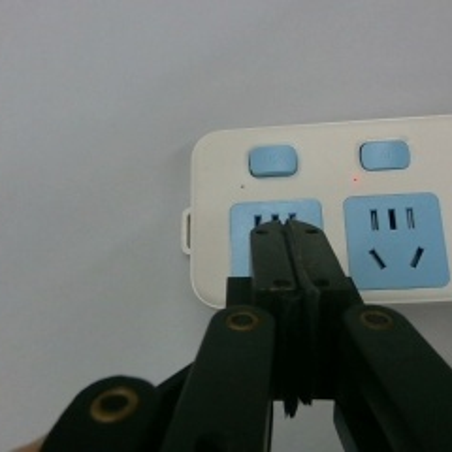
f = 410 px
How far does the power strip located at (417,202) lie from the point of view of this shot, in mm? 149
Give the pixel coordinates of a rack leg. not found
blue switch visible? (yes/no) yes
